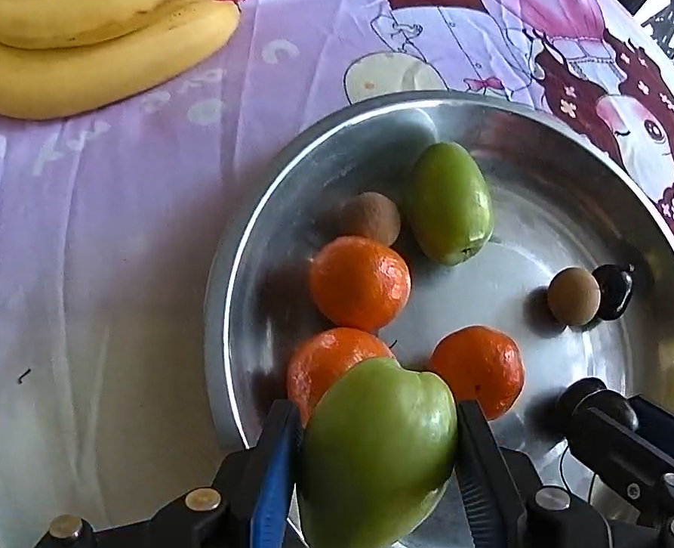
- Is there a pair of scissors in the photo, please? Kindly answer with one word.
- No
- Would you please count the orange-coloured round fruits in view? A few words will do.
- Three orange fruits
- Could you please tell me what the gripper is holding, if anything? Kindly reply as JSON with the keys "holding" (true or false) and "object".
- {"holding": true, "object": "green fruit"}
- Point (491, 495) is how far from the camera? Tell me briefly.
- Around 3.0 in.
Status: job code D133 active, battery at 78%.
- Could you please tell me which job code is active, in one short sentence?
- The active job code is D133.
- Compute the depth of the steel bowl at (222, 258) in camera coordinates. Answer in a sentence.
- That's 6.0 in.
